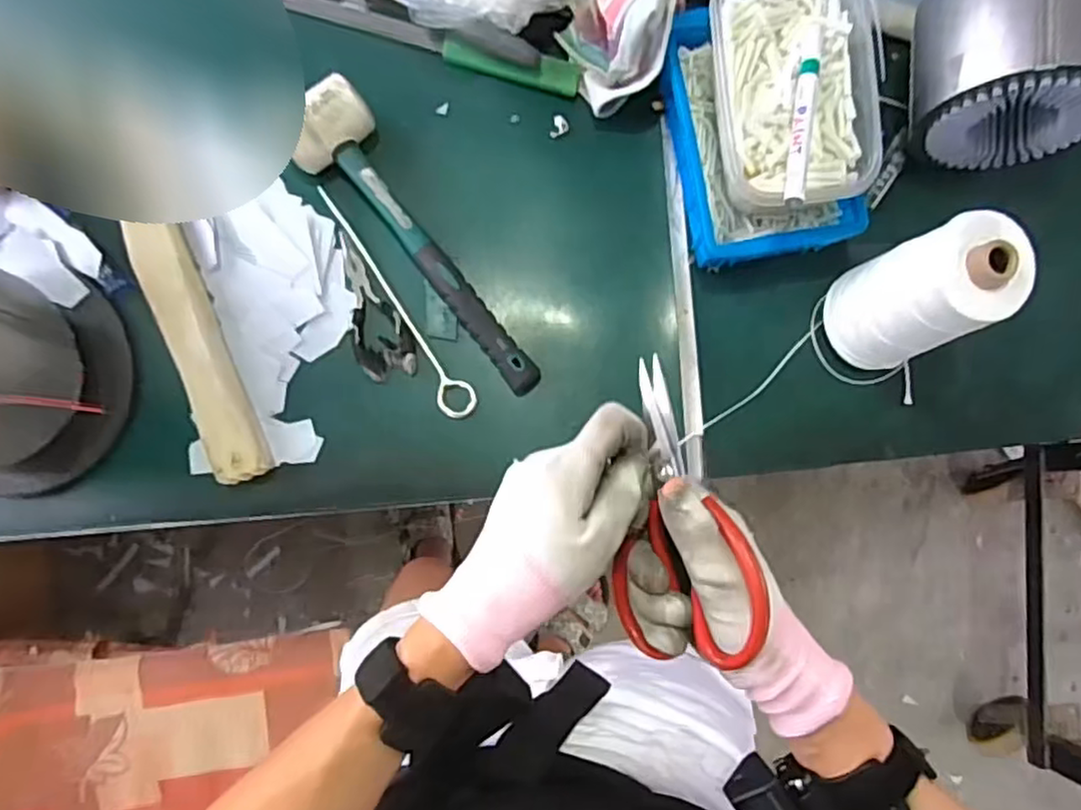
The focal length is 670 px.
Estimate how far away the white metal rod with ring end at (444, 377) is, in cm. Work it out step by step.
Endpoints: (316, 188), (478, 404)
True size: about 23.0 cm
Size in pixels = sqrt((478 - 316)^2 + (404 - 188)^2) = 270 px
Distance from the camera = focal length * true size / size in pixels = 670 * 23.0 / 270 = 57.1 cm
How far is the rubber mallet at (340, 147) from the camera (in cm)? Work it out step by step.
Endpoints: (315, 84), (518, 396)
True size: about 31.2 cm
Size in pixels = sqrt((518 - 315)^2 + (396 - 84)^2) = 372 px
Distance from the camera = focal length * true size / size in pixels = 670 * 31.2 / 372 = 56.2 cm
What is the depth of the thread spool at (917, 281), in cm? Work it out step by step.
Endpoints: (829, 344), (1032, 243)
True size: about 18.3 cm
Size in pixels = sqrt((1032 - 829)^2 + (344 - 243)^2) = 227 px
Distance from the camera = focal length * true size / size in pixels = 670 * 18.3 / 227 = 54.0 cm
